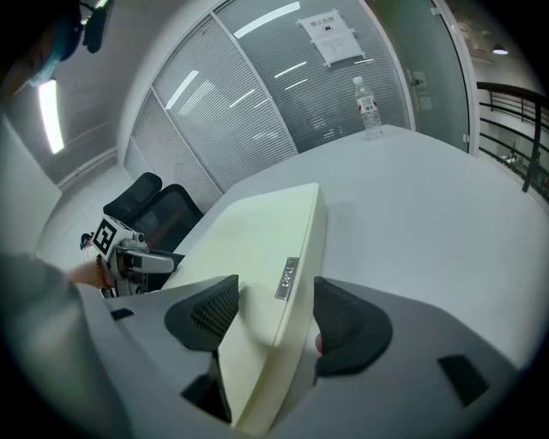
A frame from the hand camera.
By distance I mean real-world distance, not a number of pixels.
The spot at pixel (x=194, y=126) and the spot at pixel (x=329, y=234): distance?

67.1 inches

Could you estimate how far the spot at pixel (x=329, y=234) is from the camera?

7.4 inches

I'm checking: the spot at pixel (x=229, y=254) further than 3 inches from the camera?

yes

